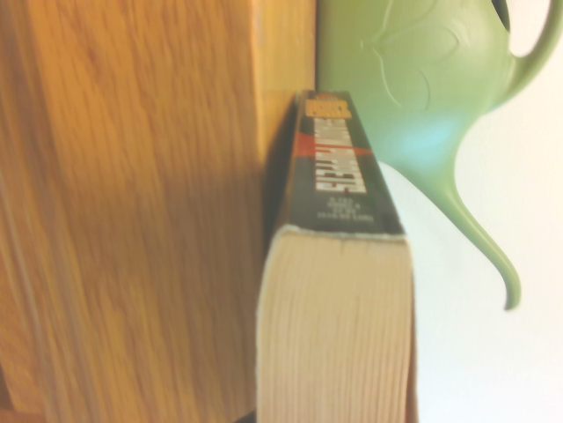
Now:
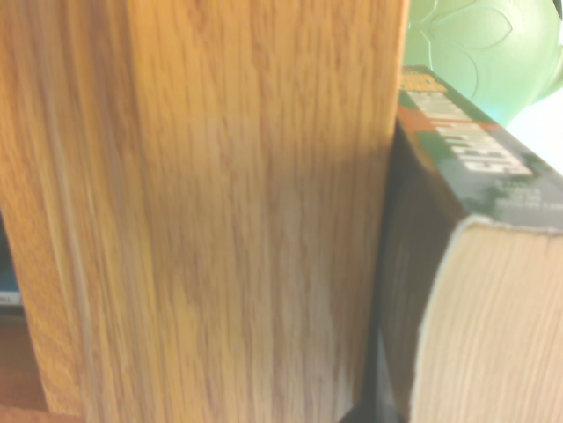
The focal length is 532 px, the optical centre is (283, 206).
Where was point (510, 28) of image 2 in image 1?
[457, 43]
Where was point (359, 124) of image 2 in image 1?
[233, 153]
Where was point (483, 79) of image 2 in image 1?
[435, 91]
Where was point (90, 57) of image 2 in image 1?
[14, 105]
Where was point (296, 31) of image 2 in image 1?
[173, 80]
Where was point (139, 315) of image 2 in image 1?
[76, 319]
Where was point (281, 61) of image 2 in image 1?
[164, 104]
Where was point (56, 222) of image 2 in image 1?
[4, 242]
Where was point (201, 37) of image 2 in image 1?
[99, 87]
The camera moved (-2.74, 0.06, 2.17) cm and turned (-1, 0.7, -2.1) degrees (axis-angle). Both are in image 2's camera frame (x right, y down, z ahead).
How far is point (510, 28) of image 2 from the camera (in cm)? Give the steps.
Same point in image 1: (457, 43)
Lens distortion: small
Corrected for the turn = (457, 43) rotated by (1, -0.7, 2.1) degrees = (457, 40)
Disparity in x = 457 − 510 = -53 px
Pixels from centre = 457 − 283 = 174 px
Depth = (focal length × move right − pixels from centre × move ahead) ÷ disparity = (532 × (-2.74) − 174 × 2.17) ÷ (-53) = (-1457.68 − 377.58) ÷ (-53) = -1835.26 ÷ (-53) = 34.6 cm
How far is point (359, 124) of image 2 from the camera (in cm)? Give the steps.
Same point in image 1: (233, 153)
Lens distortion: small
Corrected for the turn = (233, 153) rotated by (1, -0.7, 2.1) degrees = (228, 142)
Disparity in x = 228 − 359 = -131 px
Pixels from centre = 228 − 283 = -55 px
Depth = (focal length × move right − pixels from centre × move ahead) ÷ disparity = (532 × (-2.74) − (-55) × 2.17) ÷ (-131) = (-1457.68 − (-119.35)) ÷ (-131) = -1338.33 ÷ (-131) = 10.2 cm
